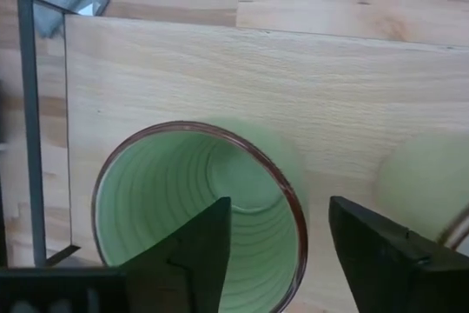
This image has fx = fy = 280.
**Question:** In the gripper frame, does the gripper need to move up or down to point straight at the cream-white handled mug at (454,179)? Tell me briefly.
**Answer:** Move the gripper down.

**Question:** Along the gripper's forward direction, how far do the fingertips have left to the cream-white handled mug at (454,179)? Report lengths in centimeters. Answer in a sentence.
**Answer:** Moving straight along its axis, the tool tip reaches the level of the cream-white handled mug at (454,179) after 6.8 centimeters.

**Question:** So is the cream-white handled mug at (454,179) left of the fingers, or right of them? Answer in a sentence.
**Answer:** With the gripper as reference, the cream-white handled mug at (454,179) sits to the right.

